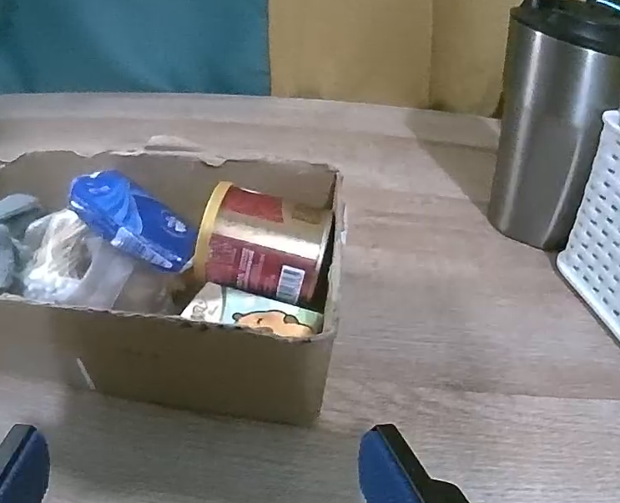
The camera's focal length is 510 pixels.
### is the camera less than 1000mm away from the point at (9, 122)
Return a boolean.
True

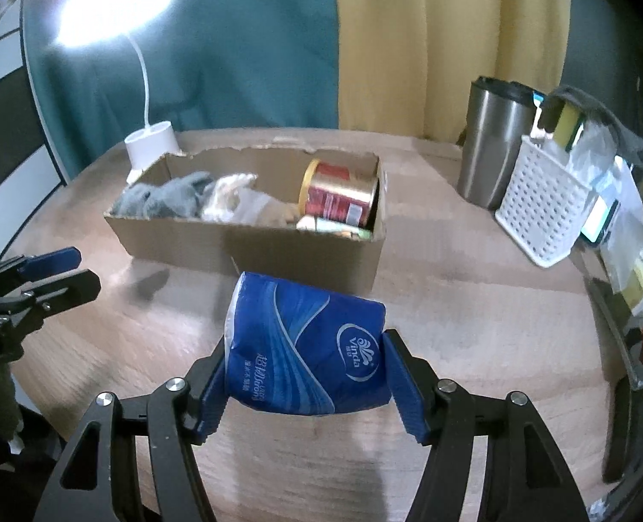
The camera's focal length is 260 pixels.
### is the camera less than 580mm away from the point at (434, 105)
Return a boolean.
True

